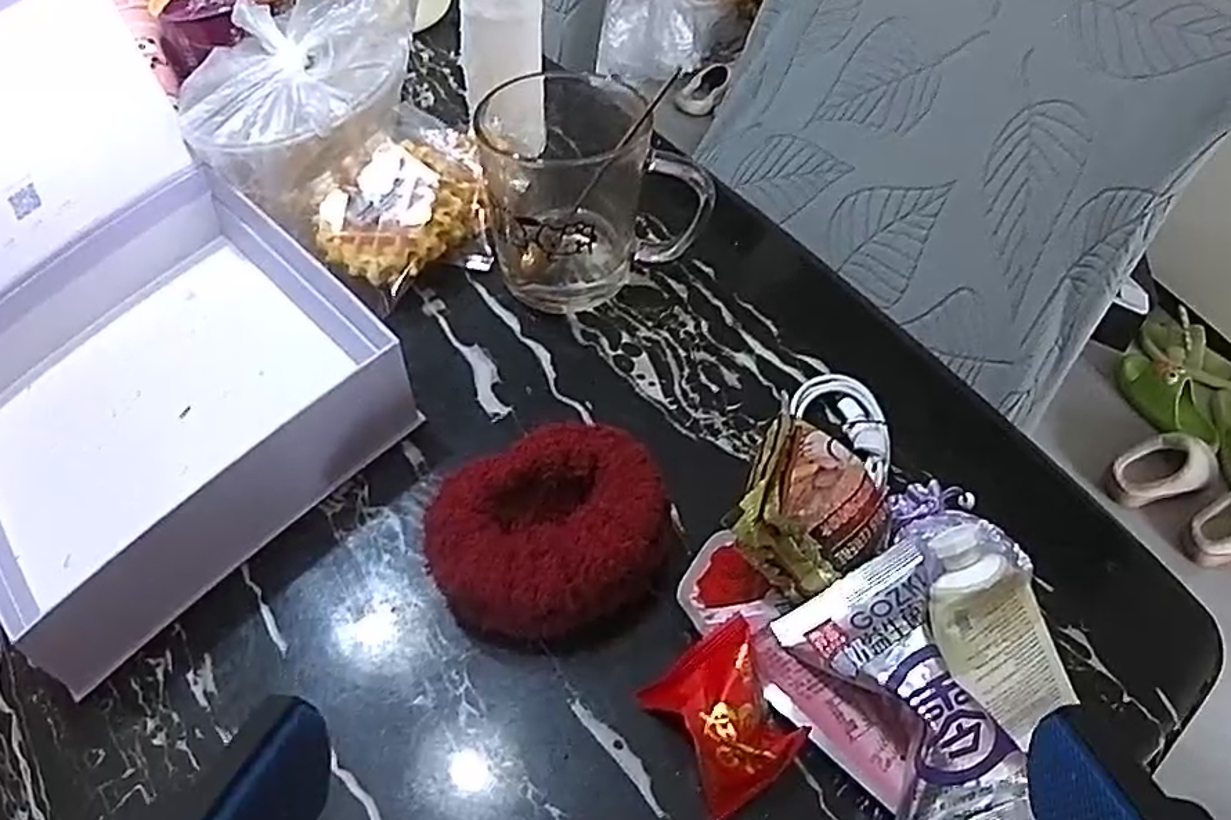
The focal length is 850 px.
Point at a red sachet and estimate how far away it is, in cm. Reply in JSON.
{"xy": [725, 722], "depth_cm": 30.2}
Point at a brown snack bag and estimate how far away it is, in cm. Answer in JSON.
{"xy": [812, 491], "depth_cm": 33.7}
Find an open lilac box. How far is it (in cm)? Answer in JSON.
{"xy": [148, 408], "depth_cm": 40.0}
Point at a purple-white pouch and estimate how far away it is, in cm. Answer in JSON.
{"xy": [930, 740], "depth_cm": 28.1}
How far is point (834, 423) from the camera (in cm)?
42.6
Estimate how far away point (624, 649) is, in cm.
35.0
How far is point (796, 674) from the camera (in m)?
0.331
